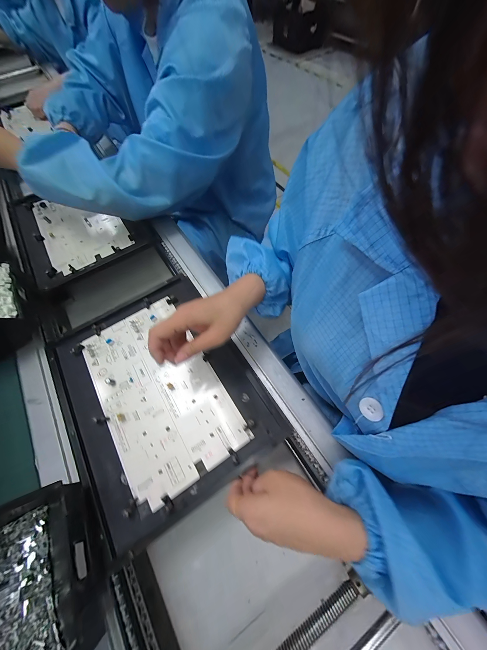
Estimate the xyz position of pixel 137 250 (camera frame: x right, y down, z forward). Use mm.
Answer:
(-230, -163, 501)

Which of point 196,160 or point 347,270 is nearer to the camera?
point 347,270

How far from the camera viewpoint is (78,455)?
0.323 meters

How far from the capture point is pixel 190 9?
14.13 inches

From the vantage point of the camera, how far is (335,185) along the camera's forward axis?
0.699 feet

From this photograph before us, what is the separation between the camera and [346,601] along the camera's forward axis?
0.992 ft

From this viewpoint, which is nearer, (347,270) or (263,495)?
(347,270)

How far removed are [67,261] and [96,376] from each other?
0.283 m

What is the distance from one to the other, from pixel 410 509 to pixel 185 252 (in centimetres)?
49.3

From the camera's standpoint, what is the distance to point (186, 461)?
1.051 ft

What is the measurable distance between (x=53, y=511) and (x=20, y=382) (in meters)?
0.213

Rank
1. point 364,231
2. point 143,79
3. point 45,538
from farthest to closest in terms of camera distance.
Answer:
point 143,79
point 45,538
point 364,231

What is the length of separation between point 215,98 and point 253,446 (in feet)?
1.911

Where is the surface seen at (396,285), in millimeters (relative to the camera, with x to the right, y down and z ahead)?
(109, -28, 164)

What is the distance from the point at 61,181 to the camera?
1.346 ft

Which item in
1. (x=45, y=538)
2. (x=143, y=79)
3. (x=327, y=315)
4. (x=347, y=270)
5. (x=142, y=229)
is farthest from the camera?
(x=143, y=79)

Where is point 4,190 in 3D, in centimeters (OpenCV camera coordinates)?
(-59.2, -33.4, 57.2)

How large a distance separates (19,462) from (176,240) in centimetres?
45.0

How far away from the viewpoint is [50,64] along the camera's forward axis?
3.420ft

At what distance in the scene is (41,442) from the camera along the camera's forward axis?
0.349 m

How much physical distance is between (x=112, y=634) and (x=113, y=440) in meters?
0.190

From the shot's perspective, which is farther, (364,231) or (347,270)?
(347,270)

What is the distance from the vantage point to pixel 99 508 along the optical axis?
299 millimetres
